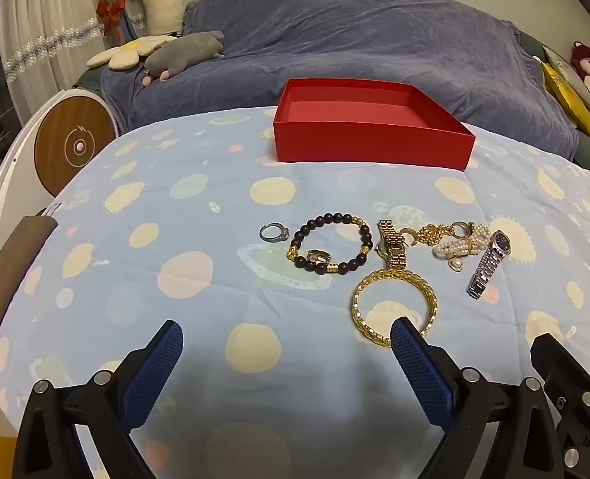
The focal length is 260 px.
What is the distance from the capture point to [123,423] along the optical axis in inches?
1.85

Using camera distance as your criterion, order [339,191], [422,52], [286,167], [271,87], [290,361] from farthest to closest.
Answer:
[422,52], [271,87], [286,167], [339,191], [290,361]

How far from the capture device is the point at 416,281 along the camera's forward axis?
0.551 ft

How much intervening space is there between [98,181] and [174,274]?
0.955 feet

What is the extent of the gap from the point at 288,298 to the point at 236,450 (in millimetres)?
104

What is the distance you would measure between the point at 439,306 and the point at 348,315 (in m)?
0.066

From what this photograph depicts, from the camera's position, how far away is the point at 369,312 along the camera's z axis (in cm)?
15.8

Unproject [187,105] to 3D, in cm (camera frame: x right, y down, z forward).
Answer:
(-41.9, -53.9, 85.5)

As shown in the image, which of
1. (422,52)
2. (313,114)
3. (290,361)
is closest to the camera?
(290,361)

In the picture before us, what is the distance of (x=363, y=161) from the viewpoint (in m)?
0.278

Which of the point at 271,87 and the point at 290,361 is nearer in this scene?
the point at 290,361

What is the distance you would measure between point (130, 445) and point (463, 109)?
1059 mm

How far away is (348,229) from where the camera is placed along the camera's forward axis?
0.688 feet

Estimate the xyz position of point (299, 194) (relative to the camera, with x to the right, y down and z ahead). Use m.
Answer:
(0.005, -0.043, 0.243)

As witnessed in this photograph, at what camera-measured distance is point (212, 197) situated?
9.88 inches

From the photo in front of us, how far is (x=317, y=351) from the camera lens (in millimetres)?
142

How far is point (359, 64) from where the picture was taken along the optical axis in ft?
2.426

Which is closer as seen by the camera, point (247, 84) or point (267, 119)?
point (267, 119)

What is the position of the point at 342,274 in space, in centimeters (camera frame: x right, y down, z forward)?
(3.4, 2.4, 17.9)

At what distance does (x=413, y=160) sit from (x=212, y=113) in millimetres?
381

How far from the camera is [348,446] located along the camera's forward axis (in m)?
0.101

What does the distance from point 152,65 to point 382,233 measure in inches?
48.47

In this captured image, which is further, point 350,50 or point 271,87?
point 350,50
